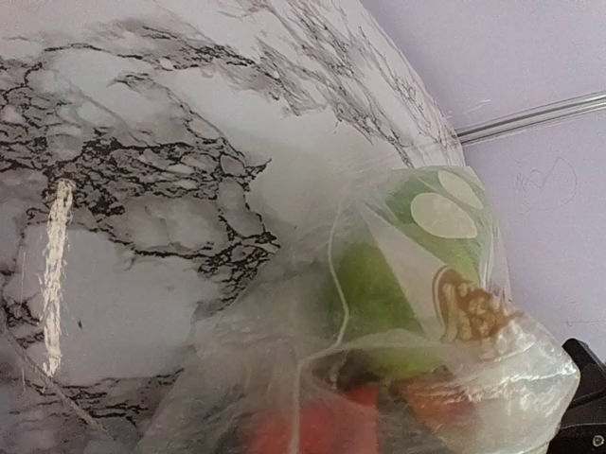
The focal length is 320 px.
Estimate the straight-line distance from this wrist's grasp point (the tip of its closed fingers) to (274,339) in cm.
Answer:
3.0

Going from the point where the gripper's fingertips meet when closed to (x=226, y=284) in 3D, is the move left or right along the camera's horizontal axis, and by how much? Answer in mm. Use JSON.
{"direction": "left", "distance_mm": 30}

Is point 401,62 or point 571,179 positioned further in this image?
point 571,179

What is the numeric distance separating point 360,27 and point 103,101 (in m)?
0.288

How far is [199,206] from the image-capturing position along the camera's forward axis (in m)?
0.104

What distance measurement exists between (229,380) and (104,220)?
65 mm

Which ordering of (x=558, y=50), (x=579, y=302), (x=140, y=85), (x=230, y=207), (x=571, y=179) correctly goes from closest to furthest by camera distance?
1. (x=140, y=85)
2. (x=230, y=207)
3. (x=558, y=50)
4. (x=579, y=302)
5. (x=571, y=179)

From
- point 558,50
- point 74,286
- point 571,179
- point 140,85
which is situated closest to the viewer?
point 74,286

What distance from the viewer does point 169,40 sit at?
0.102 m

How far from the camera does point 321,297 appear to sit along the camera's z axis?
13.0 cm

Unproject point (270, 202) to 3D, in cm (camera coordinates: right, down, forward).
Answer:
(-1.6, -1.3, 13.3)

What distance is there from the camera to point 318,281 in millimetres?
135

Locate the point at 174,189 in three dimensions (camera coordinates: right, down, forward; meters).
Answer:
(-0.044, -0.014, 0.098)

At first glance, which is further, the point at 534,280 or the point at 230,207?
the point at 534,280

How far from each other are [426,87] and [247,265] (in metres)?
0.488

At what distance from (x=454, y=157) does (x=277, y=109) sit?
477mm

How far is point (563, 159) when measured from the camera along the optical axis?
53.1 cm

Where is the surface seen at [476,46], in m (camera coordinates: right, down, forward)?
(0.269, -0.299, 0.403)

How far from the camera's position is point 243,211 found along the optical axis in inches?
4.73

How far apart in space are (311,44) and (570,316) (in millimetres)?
665

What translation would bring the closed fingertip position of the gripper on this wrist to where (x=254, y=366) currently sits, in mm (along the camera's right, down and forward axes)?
(-20, -6, 12)

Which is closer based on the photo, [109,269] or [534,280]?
[109,269]

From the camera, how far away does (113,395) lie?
0.068m

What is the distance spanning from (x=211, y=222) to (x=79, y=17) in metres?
0.090

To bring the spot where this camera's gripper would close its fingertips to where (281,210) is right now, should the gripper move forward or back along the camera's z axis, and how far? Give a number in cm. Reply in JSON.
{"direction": "forward", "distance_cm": 4.4}

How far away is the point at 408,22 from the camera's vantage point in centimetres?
36.9

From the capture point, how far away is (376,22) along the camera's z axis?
0.338 metres
